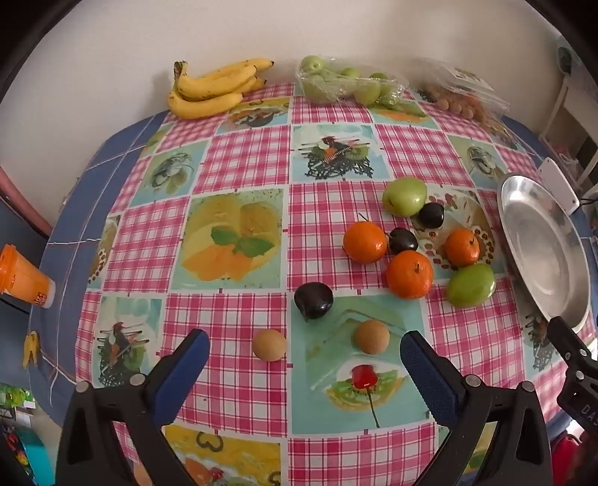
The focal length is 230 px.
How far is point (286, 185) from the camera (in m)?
0.250
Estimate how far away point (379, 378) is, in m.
0.161
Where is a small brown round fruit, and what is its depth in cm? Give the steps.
Pixel: (370, 336)
Edge pixels: (362, 351), (381, 322)
Apparent size = √((381 − 362)² + (351 − 322)²) = 35 px
Physical size ≈ 2.6 cm
Depth = focal length × physical size ÷ apparent size = 230 × 2.6 ÷ 35 = 17.1 cm
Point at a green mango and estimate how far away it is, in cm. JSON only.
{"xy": [472, 286], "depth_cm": 15.6}
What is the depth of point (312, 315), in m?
0.172
